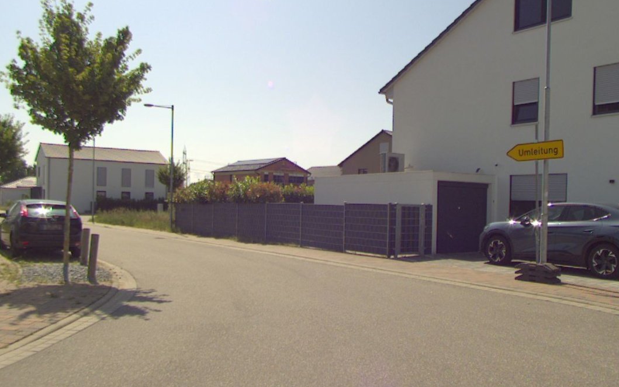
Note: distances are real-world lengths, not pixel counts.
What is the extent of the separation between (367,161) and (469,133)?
45.2 metres

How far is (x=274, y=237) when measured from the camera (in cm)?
2163

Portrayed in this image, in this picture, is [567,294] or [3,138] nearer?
[567,294]

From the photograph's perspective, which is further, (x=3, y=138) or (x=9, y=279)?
(x=3, y=138)

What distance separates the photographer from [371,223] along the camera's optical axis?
55.4ft

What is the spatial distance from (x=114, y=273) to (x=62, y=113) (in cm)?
346

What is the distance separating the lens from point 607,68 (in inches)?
638

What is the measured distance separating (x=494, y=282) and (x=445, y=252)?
607 centimetres

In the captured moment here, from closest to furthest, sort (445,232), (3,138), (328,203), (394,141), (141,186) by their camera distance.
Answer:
(445,232), (328,203), (394,141), (3,138), (141,186)

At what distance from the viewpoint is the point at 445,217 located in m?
17.7

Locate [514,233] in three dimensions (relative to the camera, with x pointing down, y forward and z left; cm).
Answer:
(95, 1414, -497)

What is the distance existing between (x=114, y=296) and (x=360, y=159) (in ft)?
187

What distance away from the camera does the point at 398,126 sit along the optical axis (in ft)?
74.5

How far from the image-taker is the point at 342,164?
67958mm

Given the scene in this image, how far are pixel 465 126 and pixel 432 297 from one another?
11.7 m

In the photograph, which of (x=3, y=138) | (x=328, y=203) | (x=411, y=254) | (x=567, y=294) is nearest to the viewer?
(x=567, y=294)

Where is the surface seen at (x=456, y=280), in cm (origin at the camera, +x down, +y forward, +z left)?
(168, 1164, -295)

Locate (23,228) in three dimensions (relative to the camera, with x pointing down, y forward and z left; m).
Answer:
(0.85, 14.50, 7.22)

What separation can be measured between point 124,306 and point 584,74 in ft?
46.3

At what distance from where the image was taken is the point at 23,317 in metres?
7.55

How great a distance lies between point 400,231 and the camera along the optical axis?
16316 mm

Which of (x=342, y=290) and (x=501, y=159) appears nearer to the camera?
(x=342, y=290)

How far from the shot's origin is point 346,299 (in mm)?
9370
